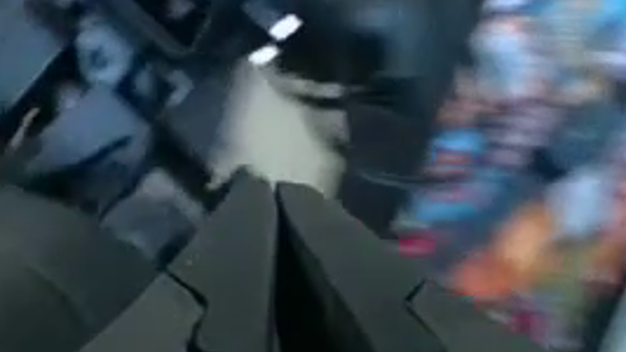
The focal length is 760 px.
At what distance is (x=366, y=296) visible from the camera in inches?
2.87

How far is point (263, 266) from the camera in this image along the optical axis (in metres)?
0.08

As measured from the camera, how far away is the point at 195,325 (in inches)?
2.59

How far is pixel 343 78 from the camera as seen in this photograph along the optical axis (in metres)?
0.29

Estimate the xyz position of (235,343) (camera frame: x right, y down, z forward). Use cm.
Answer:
(-0.7, 1.3, 6.3)

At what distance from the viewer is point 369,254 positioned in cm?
8.2

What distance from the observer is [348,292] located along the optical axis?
0.07 m

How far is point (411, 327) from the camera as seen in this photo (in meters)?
0.07

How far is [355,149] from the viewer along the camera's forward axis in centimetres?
30.3

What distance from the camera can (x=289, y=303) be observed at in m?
0.09
